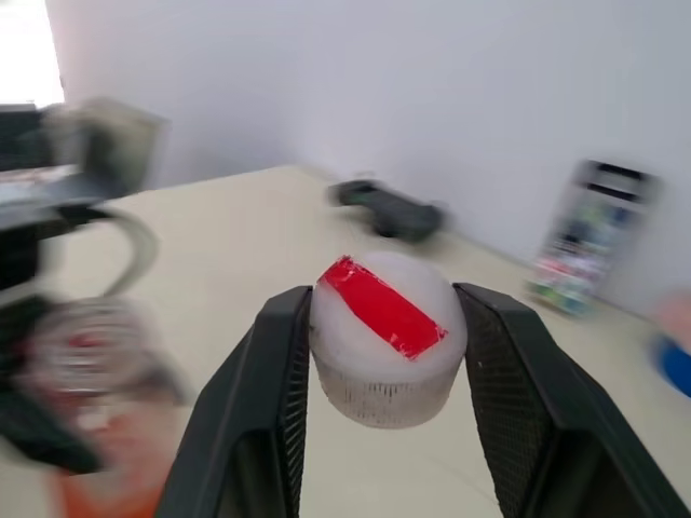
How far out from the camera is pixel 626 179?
0.555m

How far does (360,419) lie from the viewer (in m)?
0.091

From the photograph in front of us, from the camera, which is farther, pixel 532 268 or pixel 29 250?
pixel 532 268

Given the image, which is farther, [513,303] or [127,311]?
[127,311]

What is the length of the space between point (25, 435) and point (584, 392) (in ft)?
0.645

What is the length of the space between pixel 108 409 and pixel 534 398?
16.3 cm

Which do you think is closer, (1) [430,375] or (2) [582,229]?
(1) [430,375]

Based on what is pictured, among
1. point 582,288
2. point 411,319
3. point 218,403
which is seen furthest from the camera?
point 582,288

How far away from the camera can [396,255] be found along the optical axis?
0.098m

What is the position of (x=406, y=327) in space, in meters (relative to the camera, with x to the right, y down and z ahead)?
(0.013, 0.013, 0.084)

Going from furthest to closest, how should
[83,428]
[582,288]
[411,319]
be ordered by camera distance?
[582,288], [83,428], [411,319]

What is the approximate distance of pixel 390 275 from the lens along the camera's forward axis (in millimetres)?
92

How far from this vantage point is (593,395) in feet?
0.203

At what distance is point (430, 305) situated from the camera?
0.088m

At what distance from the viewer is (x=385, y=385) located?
8.2cm

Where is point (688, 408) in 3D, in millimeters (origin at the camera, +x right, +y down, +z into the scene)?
(368, 157, 445)

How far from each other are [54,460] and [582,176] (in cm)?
66.4

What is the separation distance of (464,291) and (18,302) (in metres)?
0.211

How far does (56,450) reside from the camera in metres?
0.164

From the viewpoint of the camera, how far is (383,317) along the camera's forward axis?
0.086 m

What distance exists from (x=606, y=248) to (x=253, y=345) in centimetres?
59.8

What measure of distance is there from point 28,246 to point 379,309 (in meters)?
0.192

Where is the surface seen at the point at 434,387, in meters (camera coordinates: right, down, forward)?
(0.019, 0.026, 0.085)
